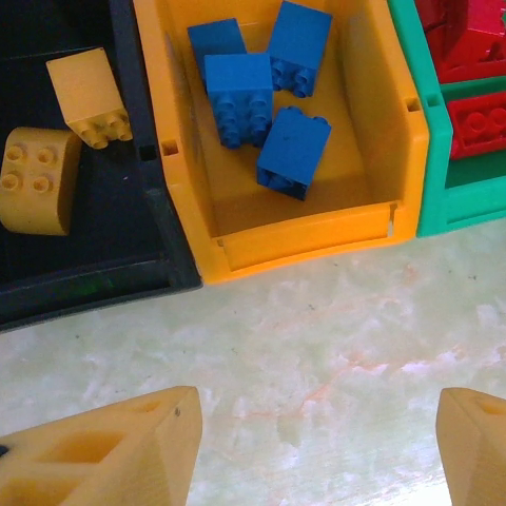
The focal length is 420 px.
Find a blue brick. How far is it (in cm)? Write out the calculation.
Position in the image: (300, 31)
Edge pixels: (270, 43), (322, 57)
Size in pixels = √((322 − 270)² + (57 − 43)²) = 54 px
True size ≈ 3.1 cm
Distance = focal length × true size / size in pixels = 420 × 3.1 / 54 = 24.1 cm
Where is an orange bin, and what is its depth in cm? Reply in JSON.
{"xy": [375, 215], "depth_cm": 22.1}
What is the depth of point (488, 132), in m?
0.26
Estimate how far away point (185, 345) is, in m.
0.24
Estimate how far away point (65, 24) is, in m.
0.24
